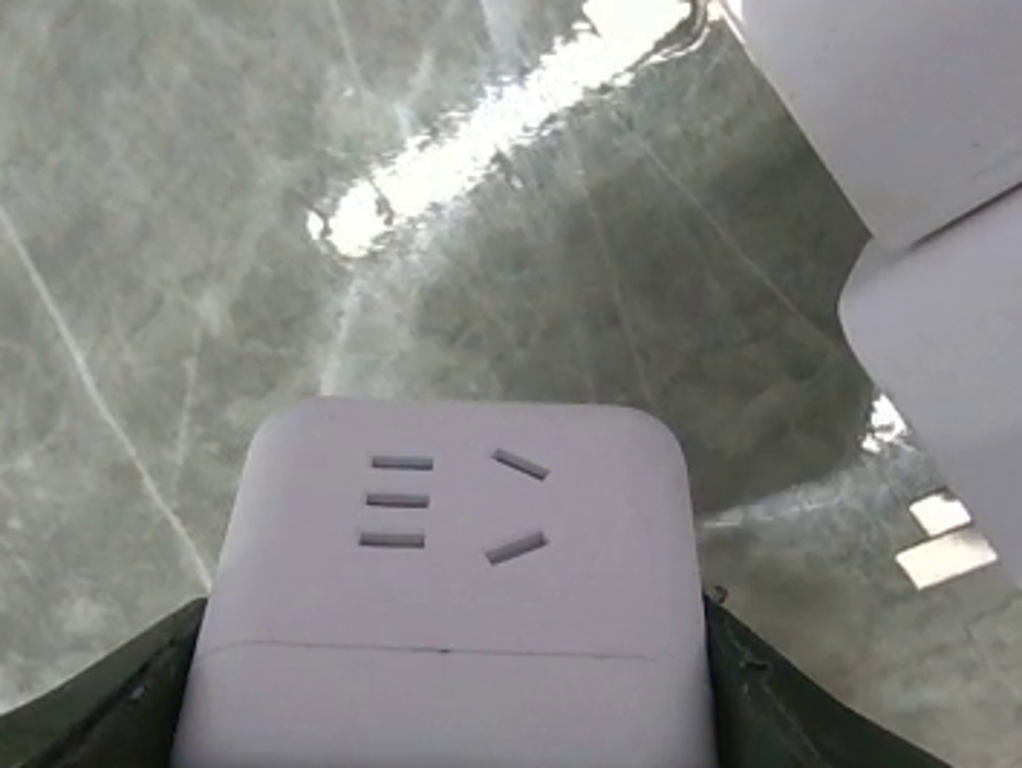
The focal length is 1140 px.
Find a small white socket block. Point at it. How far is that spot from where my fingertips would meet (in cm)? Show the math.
Where the fingertips would meet: pixel (454, 629), depth ≈ 14.9 cm
Small white socket block: pixel (446, 760), depth ≈ 11.0 cm
Forward = object depth - fingertip depth = 11.0 - 14.9 = -3.9 cm
Right of the fingertips ≈ 0.1 cm
Down from the fingertips ≈ 0.8 cm
Straight-line distance = √(forward² + right² + down²) = √((-3.9)² + 0.1² + 0.8²) = 4.0 cm
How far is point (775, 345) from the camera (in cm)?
16.9
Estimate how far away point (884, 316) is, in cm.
12.8
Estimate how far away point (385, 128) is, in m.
0.178
